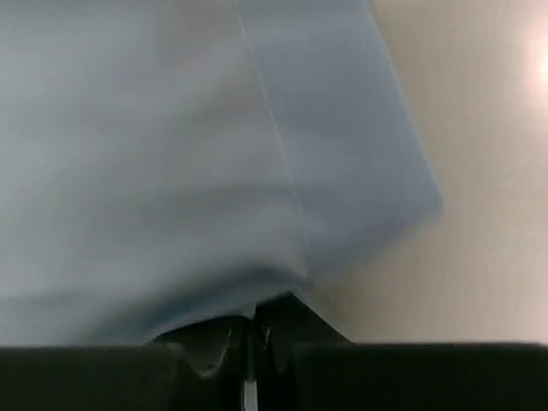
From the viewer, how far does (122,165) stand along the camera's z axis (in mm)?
119

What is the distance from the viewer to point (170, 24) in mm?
115

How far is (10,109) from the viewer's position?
0.12m

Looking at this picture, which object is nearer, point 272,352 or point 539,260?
point 272,352

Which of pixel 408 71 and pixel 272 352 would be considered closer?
pixel 272 352

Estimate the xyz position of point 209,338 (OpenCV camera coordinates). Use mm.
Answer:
(-11, 23, 82)

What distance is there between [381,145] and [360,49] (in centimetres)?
2.5

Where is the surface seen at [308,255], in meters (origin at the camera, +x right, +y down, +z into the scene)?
(0.009, 0.013, 0.127)

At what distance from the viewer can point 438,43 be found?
12.1cm

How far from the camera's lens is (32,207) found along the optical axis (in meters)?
0.12

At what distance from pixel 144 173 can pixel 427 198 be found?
7.4cm

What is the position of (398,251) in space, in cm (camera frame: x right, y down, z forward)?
(3.3, 1.2, 12.8)

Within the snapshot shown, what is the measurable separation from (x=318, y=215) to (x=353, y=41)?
4.5 cm

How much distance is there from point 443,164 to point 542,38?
3.8 centimetres

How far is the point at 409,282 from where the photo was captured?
0.425 feet

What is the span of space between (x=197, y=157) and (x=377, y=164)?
0.152 feet

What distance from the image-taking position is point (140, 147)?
11.8 cm

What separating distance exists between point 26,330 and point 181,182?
0.06 meters

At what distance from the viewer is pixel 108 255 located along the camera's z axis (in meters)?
0.12

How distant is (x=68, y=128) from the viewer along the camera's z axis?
0.386 ft
